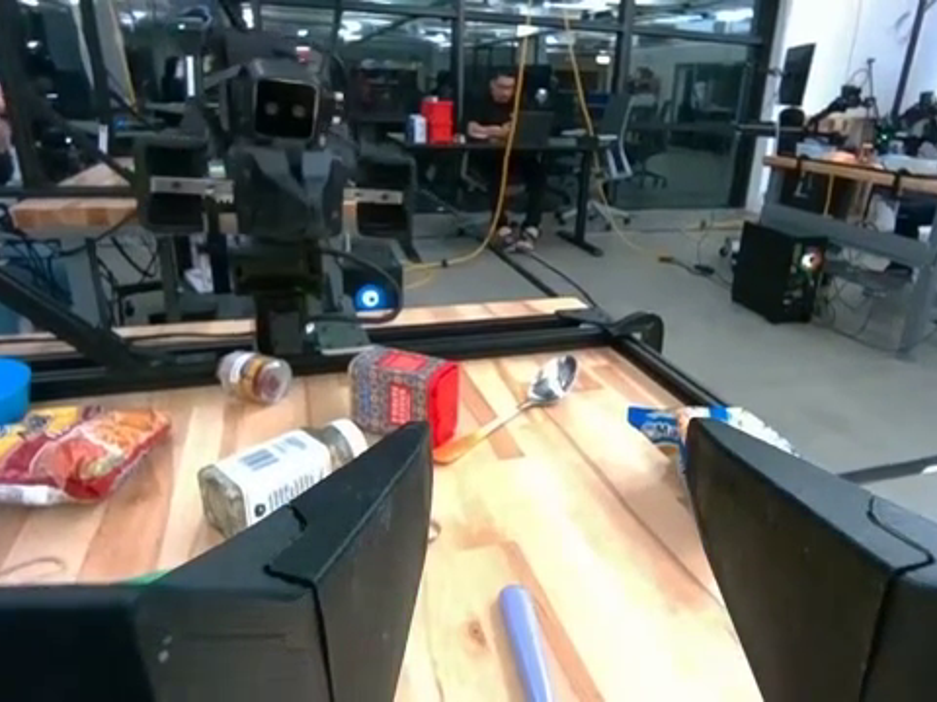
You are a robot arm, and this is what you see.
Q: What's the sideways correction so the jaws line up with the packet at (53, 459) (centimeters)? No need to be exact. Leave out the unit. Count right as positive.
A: -31
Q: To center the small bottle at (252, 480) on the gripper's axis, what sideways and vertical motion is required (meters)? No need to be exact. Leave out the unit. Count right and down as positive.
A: (-0.18, 0.17)
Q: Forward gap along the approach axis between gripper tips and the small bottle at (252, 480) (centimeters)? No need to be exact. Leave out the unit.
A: 25
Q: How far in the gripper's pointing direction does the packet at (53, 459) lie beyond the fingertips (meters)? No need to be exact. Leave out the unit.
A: 0.26
